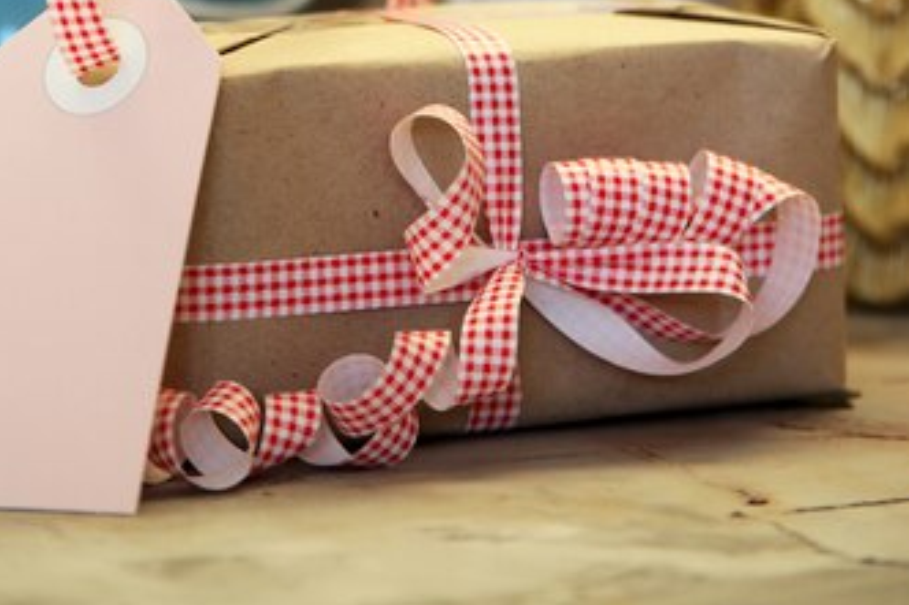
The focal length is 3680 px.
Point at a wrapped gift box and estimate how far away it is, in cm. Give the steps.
Pixel: (568, 108)
Opposite edges: (201, 195), (836, 162)
Span in pixels = √((836 − 201)² + (195 − 162)²) = 636 px
Real span ≈ 11.1 cm
Depth = focal length × real span / span in pixels = 3680 × 11.1 / 636 = 64.2 cm
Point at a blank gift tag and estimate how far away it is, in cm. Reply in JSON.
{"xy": [53, 275], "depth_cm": 61.3}
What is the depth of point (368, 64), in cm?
63.3
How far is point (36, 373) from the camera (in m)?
0.61
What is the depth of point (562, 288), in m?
0.64
